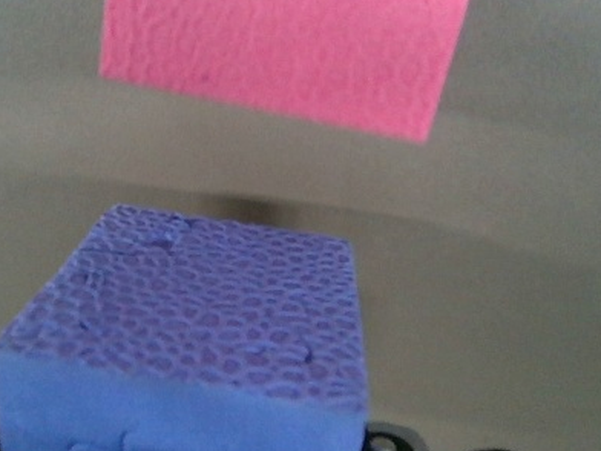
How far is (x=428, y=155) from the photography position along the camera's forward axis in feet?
0.553

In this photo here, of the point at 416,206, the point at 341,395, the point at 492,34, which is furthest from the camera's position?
the point at 416,206

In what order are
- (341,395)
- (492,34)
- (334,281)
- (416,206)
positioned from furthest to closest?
(416,206) > (492,34) > (334,281) > (341,395)

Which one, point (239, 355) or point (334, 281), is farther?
point (334, 281)

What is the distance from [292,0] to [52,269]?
13.3 cm

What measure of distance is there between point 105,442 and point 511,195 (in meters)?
0.127

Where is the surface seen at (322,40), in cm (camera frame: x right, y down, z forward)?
(0.4, -3.1, 9.9)

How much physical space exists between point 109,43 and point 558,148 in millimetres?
124

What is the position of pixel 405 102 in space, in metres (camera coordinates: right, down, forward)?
(0.018, -0.021, 0.103)

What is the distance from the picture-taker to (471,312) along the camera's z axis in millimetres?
192

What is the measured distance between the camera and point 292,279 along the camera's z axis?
0.398 feet

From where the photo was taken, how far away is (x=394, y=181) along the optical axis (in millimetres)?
172

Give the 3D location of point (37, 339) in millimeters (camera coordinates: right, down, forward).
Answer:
(-42, 18, 92)

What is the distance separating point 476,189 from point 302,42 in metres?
0.091

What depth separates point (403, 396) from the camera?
0.209m

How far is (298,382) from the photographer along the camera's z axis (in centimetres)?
9.5

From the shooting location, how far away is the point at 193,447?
0.096 meters

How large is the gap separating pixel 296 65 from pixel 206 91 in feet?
0.055

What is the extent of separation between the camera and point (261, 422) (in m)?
0.093

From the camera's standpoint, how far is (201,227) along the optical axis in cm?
13.6

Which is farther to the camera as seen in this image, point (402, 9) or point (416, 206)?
point (416, 206)

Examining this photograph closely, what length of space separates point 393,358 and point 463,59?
98 mm
